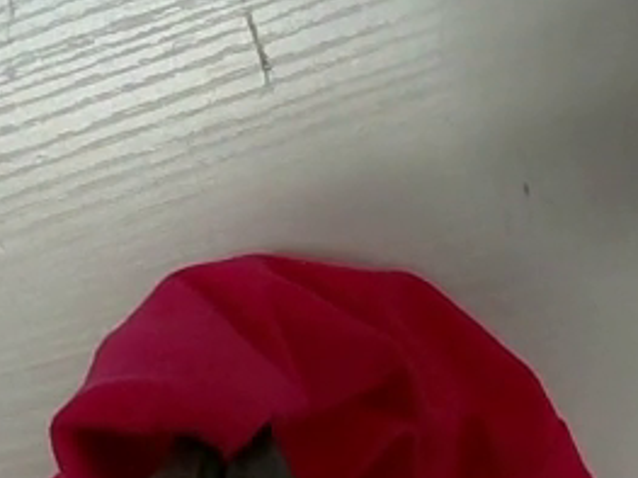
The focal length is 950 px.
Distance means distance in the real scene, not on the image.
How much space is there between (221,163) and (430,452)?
7.6 cm

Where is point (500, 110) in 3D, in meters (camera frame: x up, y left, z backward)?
(0.026, -0.038, -0.203)

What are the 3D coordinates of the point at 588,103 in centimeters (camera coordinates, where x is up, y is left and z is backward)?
(2.8, -5.6, -20.4)

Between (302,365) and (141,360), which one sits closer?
(141,360)

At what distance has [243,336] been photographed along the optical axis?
18.0 cm

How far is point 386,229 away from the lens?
0.671 feet

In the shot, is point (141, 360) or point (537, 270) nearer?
point (141, 360)

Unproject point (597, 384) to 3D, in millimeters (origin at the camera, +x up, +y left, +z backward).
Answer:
(-32, -61, -210)

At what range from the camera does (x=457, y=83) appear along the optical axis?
0.202 m

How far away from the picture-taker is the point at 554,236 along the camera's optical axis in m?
0.206

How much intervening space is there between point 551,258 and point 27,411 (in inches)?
4.68

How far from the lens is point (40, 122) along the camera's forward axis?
199 millimetres

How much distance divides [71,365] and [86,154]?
4.6cm

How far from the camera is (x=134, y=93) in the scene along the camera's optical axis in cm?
19.9

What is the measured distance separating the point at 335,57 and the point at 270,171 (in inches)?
1.06

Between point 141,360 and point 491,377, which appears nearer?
point 141,360

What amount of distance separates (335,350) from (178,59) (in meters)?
0.068

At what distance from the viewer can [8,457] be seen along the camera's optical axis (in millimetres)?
206

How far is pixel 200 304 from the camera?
18.1 cm

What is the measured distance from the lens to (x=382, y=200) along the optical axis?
20.4cm

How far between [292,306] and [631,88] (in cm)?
8.4
